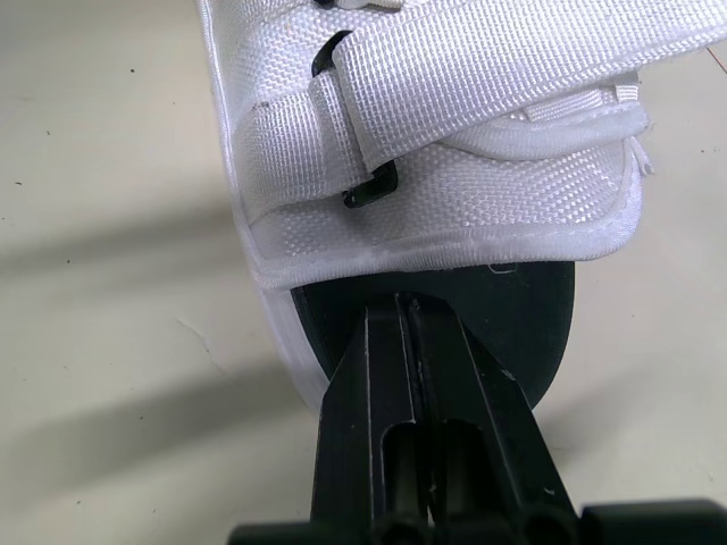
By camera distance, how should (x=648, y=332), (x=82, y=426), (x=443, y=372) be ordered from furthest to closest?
(x=648, y=332), (x=82, y=426), (x=443, y=372)

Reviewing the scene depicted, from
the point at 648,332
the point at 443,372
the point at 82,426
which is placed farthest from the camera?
the point at 648,332

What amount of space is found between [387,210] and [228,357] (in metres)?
0.061

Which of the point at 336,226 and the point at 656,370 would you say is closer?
the point at 336,226

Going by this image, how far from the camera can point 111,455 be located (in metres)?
0.105

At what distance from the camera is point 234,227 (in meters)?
0.128

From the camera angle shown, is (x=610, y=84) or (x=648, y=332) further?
(x=648, y=332)

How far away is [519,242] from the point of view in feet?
0.293

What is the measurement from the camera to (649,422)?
0.444 ft

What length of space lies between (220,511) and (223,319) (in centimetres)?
4.7

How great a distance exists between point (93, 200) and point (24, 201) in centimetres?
1.7

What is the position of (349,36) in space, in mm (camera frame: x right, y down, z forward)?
(-3, -44, 82)

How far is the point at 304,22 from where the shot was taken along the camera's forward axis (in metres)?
0.091

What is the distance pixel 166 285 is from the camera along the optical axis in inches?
4.69

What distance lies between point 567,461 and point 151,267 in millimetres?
125

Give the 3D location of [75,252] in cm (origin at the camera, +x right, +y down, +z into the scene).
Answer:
(-7.7, -0.6, 11.6)

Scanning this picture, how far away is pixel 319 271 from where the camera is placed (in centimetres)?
9.4

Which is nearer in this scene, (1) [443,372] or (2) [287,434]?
(1) [443,372]

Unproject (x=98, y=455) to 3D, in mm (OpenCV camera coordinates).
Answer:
(-64, 43, 105)

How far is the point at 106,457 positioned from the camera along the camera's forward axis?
10.5 centimetres

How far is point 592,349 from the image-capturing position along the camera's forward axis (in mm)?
135

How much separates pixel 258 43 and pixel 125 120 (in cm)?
5.9
